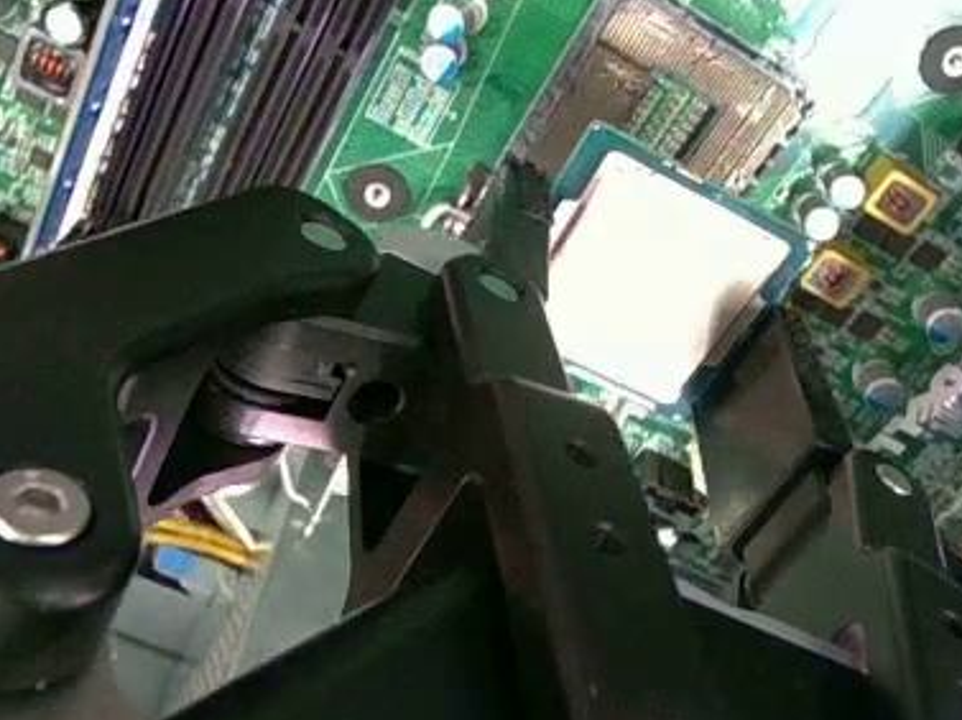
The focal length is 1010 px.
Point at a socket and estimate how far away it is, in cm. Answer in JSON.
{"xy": [690, 70], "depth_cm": 17.5}
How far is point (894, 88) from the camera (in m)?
0.178
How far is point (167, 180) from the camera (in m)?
0.184
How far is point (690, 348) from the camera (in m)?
0.154
